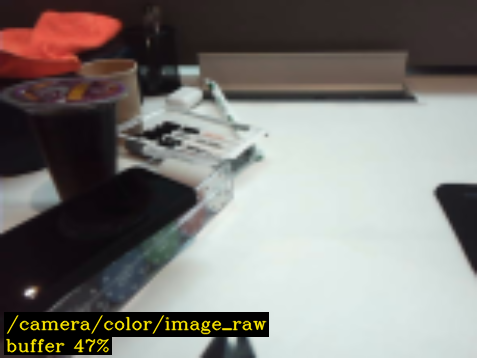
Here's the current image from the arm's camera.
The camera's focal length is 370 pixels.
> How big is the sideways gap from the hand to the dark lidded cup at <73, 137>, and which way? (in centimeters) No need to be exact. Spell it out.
Fifteen centimetres left
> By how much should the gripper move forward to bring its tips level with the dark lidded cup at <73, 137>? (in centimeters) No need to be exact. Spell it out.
Twenty-one centimetres
